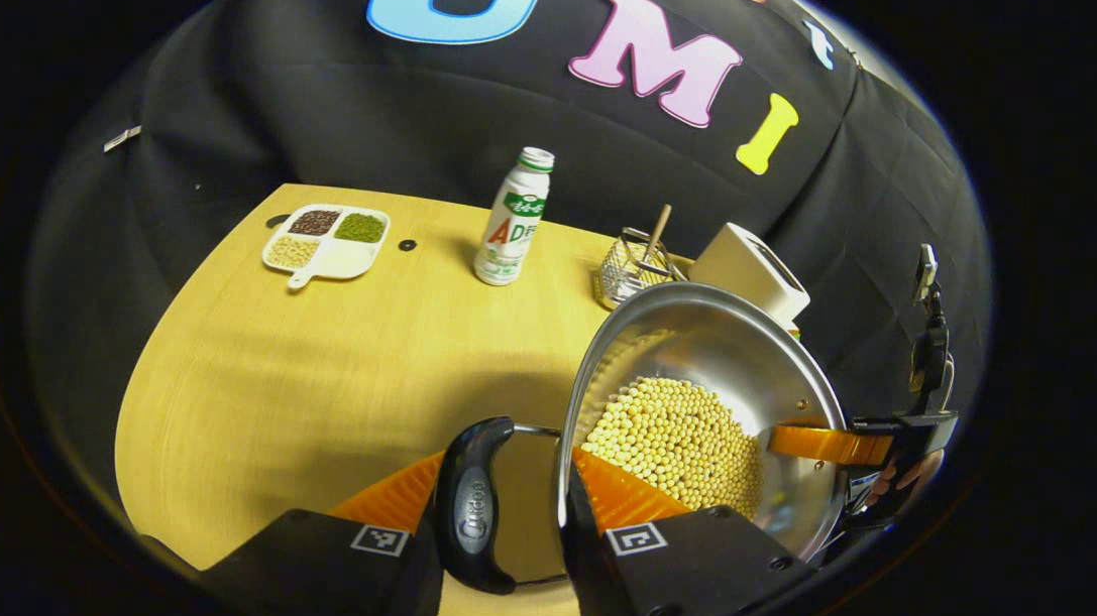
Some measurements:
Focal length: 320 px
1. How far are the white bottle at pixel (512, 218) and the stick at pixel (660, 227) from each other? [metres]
0.255 m
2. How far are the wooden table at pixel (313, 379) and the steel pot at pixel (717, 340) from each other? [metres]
0.363 m
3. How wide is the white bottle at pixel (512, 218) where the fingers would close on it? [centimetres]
5.9 cm
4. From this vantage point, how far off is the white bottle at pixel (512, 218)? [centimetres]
35.7 cm
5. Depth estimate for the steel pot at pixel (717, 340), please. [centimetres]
22.3 cm
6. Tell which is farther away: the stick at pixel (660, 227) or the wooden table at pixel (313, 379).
the stick
